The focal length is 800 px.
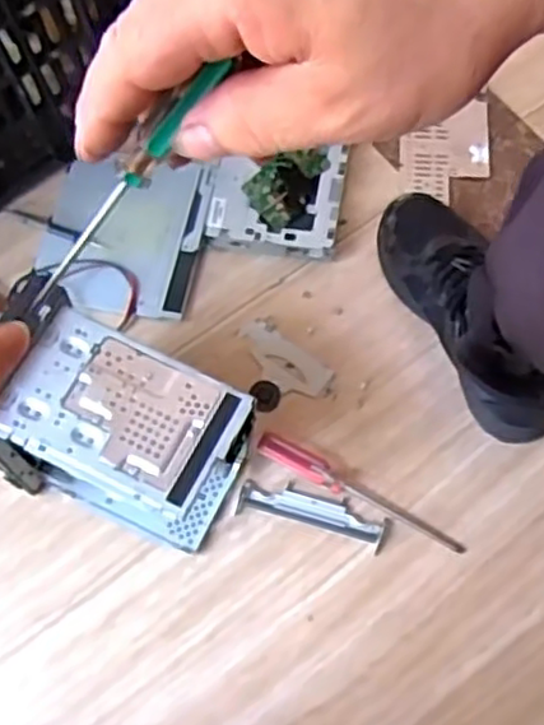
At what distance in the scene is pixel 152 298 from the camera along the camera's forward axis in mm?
803

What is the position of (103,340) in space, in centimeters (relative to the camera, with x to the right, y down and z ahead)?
(-11.8, -1.6, 58.2)

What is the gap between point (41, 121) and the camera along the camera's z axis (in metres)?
0.81

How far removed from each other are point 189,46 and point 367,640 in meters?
0.58

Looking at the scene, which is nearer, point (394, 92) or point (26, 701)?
point (394, 92)

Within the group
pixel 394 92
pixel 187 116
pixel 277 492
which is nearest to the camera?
pixel 394 92

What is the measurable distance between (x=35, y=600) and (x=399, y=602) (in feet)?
1.03

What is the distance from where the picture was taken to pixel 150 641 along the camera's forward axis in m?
0.70

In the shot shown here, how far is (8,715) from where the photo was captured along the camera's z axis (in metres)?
0.68

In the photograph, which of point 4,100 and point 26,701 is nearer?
point 26,701

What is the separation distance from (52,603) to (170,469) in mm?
242

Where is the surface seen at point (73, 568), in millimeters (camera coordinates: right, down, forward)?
(-172, 180, 726)

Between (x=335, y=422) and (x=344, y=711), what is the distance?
0.24 metres

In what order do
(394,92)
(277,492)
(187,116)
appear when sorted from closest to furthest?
(394,92)
(187,116)
(277,492)

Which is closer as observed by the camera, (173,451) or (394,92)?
(394,92)

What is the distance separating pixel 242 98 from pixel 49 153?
67.1 cm

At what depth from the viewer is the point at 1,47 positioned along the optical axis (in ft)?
2.32

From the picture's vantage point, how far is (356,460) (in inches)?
28.85

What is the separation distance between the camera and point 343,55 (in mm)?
200

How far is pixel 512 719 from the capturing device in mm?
647

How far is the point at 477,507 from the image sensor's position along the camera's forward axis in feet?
2.32

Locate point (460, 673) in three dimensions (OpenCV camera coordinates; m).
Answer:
(0.158, 0.259, 0.665)

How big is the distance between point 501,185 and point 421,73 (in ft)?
2.10
